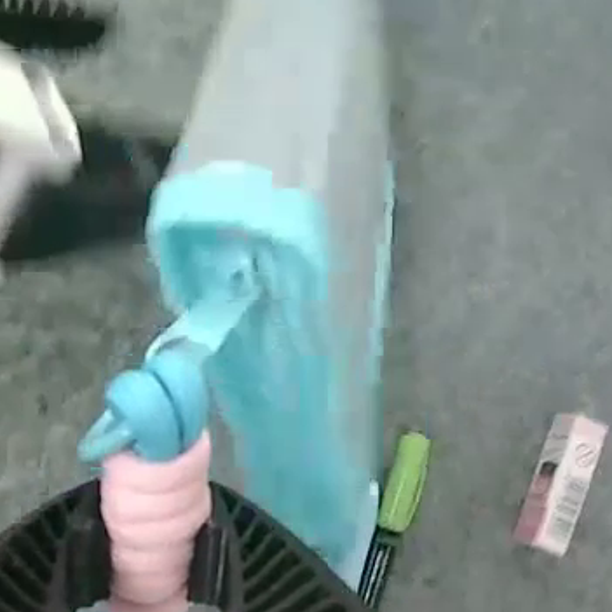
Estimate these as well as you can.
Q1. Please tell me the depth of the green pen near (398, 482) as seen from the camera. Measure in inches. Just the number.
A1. 12.8

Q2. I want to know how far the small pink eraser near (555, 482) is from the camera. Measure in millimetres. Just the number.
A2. 340

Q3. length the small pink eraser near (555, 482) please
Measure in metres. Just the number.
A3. 0.064

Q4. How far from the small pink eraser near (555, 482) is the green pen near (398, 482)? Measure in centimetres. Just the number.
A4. 7.3

